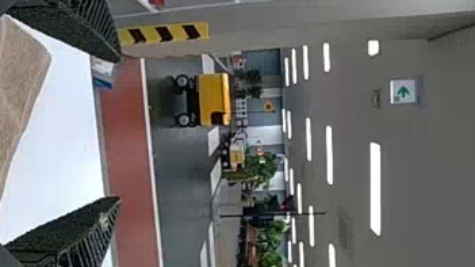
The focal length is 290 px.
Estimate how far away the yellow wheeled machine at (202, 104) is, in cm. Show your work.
Physical size: about 69.5 cm
Edge pixels: (202, 75), (202, 125)
Size in the image = 125 - 75 = 50 px
Depth = focal length * physical size / size in the image = 290 * 69.5 / 50 = 403.1 cm
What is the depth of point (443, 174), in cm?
254.3
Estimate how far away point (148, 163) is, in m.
3.022
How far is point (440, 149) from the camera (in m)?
2.565
